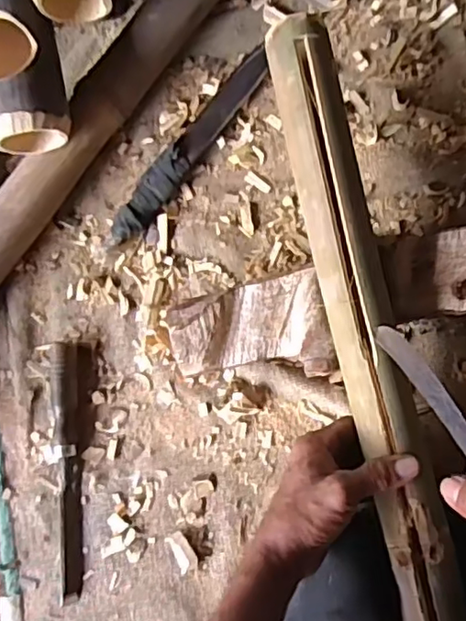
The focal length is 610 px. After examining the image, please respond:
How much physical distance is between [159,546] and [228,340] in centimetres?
20.6

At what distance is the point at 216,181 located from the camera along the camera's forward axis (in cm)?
62.1

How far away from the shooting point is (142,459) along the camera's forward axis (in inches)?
23.08

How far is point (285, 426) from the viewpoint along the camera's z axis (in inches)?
22.13

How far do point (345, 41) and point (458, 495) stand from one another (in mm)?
459

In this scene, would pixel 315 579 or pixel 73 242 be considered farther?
pixel 73 242

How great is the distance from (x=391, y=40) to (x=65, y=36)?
33.9 cm

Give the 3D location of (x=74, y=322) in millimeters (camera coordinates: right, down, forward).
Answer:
(-155, 14, 626)

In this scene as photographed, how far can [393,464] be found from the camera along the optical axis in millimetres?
452

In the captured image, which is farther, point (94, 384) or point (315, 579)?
point (94, 384)

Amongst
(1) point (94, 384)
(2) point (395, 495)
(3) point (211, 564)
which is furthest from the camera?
(1) point (94, 384)

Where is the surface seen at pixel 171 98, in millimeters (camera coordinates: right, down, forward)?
(-59, -214, 643)

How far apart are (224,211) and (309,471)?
281mm

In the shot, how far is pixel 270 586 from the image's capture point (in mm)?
412

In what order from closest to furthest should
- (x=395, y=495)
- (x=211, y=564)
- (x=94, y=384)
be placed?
1. (x=395, y=495)
2. (x=211, y=564)
3. (x=94, y=384)

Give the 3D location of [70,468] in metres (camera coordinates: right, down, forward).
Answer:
(-0.154, 0.153, 0.592)

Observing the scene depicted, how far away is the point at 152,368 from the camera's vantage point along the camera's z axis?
59.9cm

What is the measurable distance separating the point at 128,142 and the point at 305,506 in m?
0.41

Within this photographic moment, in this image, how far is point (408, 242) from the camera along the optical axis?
0.52m

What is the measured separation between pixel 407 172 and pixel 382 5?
175 millimetres

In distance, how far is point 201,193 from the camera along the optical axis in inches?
24.49

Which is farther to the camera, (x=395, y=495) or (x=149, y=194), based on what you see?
(x=149, y=194)

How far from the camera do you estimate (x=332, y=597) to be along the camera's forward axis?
0.48 m
